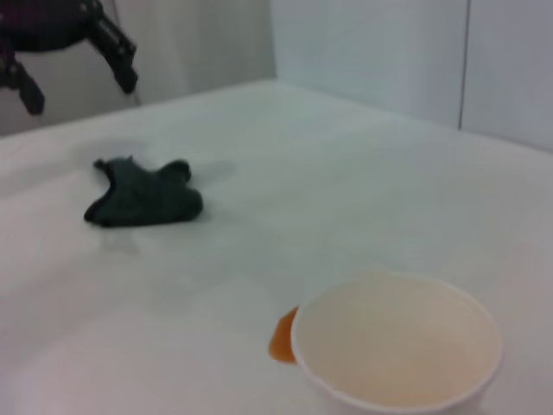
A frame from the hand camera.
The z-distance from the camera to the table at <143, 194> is 45.0 cm.
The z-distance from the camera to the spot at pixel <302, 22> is 77.6 cm.
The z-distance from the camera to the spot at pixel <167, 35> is 155.2 cm.
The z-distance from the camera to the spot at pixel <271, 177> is 52.1 cm.
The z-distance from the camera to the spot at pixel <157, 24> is 157.8 cm.
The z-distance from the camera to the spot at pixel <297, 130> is 64.5 cm.
